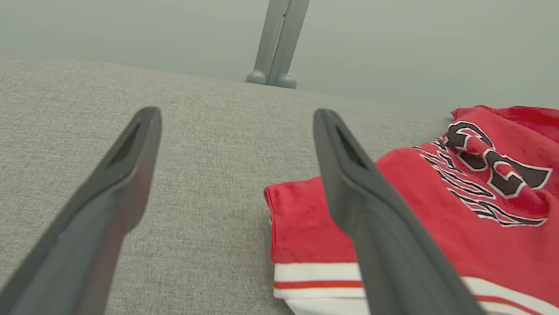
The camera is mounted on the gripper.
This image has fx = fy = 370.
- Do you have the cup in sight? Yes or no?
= No.
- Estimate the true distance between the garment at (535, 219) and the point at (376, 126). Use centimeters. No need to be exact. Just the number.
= 16
